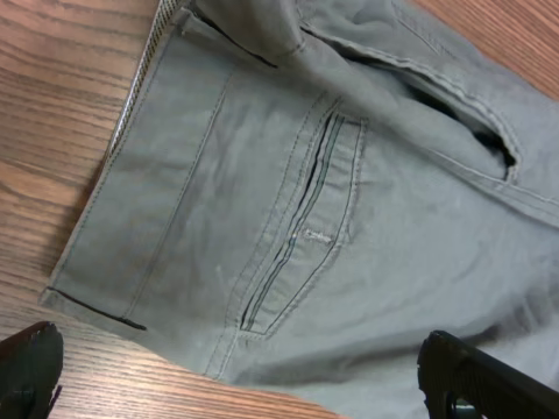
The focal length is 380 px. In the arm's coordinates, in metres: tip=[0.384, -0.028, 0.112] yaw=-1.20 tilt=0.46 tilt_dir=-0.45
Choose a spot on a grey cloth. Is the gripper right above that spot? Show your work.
Grey cloth: at (352, 201)
Where the gripper would land: (167, 240)
Offset right in the image ≈ 0.116 m
Offset up in the image ≈ 0.018 m
Image right, in the arm's axes = (cos(yaw), sin(yaw)) = (cos(-1.20), sin(-1.20)) = (0.362, -0.932)
Image up, in the arm's axes = (-sin(yaw), cos(yaw)) = (0.932, 0.362)
Move = offset right × image right + offset up × image up = 0.116 × (0.362, -0.932) + 0.018 × (0.932, 0.362) = (0.059, -0.102) m
New position = tip + move = (0.384, -0.028) + (0.059, -0.102) = (0.443, -0.130) m
Length of the move = √(0.059² + (-0.102)²) = 0.118 m
Lined up (within 0.02 m)? 0.118 ≥ 0.02, so no
